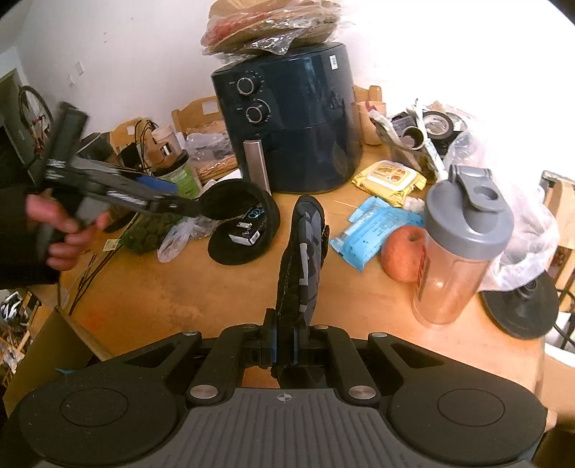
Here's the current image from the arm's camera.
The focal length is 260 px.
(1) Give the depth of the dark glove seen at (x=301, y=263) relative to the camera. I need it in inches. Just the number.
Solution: 5.1
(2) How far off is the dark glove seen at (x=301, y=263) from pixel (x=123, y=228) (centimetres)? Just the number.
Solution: 69.3
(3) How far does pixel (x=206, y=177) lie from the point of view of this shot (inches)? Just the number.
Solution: 27.6
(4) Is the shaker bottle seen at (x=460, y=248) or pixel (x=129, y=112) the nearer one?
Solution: shaker bottle seen at (x=460, y=248)
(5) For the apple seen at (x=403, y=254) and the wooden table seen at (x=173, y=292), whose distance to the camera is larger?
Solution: wooden table
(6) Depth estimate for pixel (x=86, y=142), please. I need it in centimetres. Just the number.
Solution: 51.3
